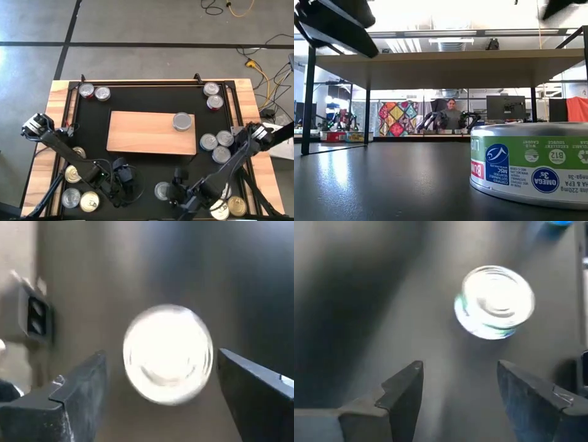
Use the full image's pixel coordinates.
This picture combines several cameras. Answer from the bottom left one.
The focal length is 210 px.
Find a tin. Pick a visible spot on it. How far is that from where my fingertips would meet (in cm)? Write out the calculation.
Where the fingertips would meet: at (169, 361), depth ≈ 10.9 cm
Tin: at (167, 353), depth ≈ 18.9 cm
Ahead = object depth - fingertip depth = 18.9 - 10.9 = 8.0 cm
Right of the fingertips ≈ 0.6 cm
Down from the fingertips ≈ 0.6 cm
Straight-line distance = √(ahead² + right² + down²) = √(8.0² + 0.6² + 0.6²) = 8.0 cm
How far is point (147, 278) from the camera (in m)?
0.250
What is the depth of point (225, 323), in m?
0.236
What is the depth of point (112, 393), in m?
0.216
